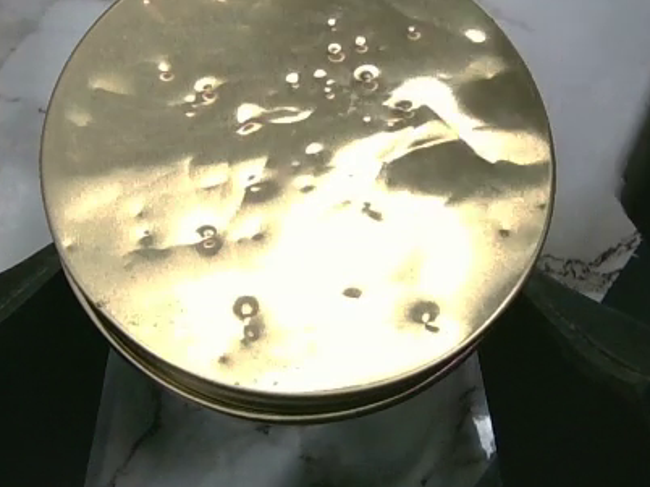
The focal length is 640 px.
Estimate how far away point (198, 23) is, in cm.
10.7
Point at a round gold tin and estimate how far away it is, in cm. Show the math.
Position in the image: (299, 165)
Edge pixels: (99, 19), (487, 329)
Size in the image = sqrt((487 - 99)**2 + (329 - 19)**2) = 497 px
Physical size ~ 7.9 cm
Depth = focal length * physical size / size in the image = 640 * 7.9 / 497 = 10.2 cm
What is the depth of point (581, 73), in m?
0.199
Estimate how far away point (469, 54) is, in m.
0.110
